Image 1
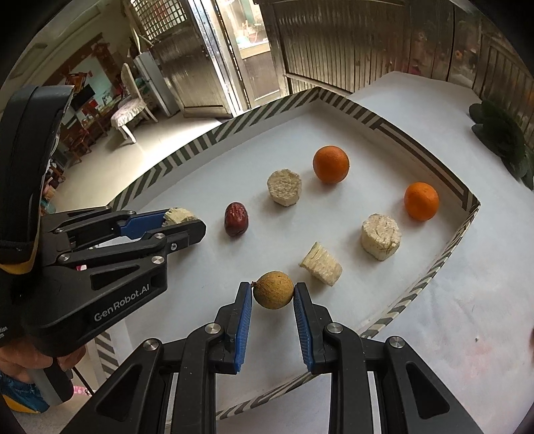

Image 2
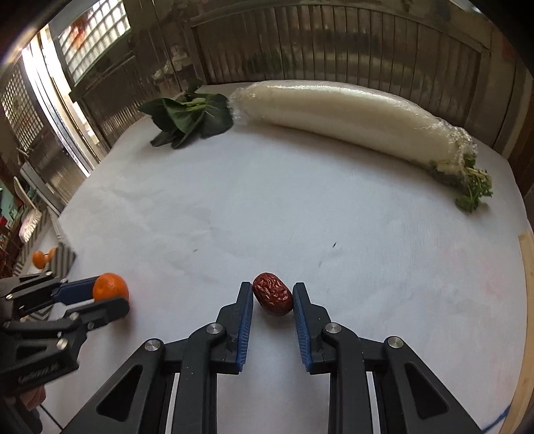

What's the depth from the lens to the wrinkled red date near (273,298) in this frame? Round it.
Around 11 centimeters
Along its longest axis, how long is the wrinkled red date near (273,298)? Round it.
Around 3 centimeters
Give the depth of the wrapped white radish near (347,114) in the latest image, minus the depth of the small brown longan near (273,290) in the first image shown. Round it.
6 centimeters
